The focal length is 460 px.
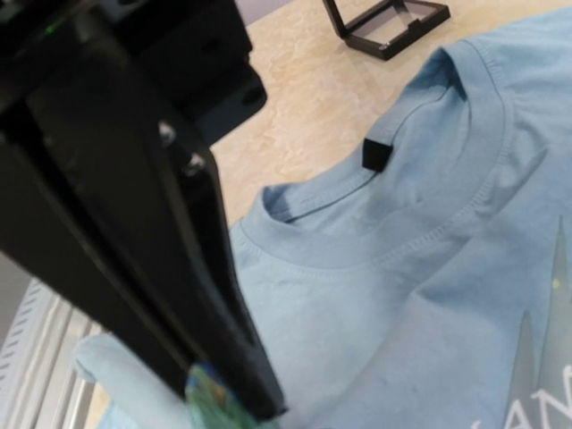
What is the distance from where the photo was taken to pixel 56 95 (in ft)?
0.244

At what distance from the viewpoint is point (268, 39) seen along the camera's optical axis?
1.673 feet

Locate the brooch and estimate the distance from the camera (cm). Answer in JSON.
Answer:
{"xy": [210, 397], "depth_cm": 7.8}

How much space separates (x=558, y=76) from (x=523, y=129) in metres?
0.046

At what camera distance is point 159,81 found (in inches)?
4.27

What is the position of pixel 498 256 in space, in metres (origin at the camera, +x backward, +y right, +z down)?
(-0.164, 0.083, 0.016)

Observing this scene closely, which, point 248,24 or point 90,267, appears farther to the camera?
point 248,24

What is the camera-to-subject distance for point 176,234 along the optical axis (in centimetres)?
7.9

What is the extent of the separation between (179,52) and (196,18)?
10 mm

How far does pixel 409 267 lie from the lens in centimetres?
19.1

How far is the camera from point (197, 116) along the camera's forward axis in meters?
0.123

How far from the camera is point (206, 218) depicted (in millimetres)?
117

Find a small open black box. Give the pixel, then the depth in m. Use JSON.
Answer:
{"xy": [390, 22], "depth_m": 0.373}

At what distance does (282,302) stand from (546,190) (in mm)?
129

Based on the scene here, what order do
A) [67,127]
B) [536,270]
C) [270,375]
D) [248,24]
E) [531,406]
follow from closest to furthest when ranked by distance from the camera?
[67,127]
[270,375]
[531,406]
[536,270]
[248,24]

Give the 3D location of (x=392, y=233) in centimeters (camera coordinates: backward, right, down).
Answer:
(-20.9, 5.2, 0.9)

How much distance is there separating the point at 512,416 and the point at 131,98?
0.142 m

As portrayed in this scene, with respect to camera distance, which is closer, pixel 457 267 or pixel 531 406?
pixel 531 406

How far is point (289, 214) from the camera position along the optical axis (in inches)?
10.13
